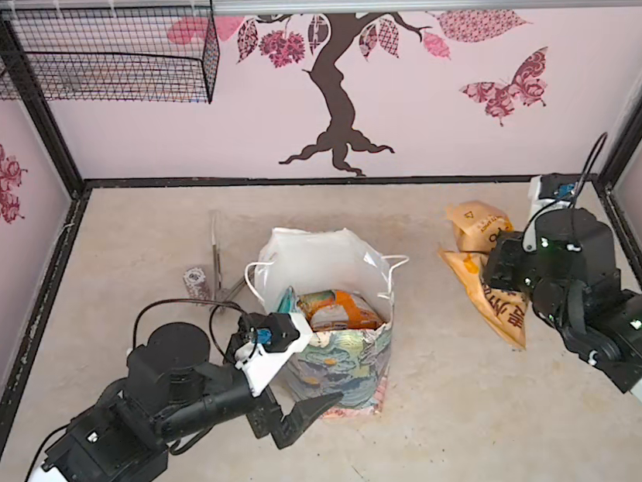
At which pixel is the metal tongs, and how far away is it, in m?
(215, 253), 1.094 m
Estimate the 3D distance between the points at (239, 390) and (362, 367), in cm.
24.0
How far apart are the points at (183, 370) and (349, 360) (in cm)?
30.6
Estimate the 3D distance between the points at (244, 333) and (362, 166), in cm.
71.1
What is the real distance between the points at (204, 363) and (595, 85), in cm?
99.4
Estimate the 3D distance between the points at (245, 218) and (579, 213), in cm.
73.8
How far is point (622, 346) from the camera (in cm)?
49.7
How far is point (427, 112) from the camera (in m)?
1.172
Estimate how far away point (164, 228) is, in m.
1.171
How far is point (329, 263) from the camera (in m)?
0.903
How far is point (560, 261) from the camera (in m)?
0.544
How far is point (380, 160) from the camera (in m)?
1.235
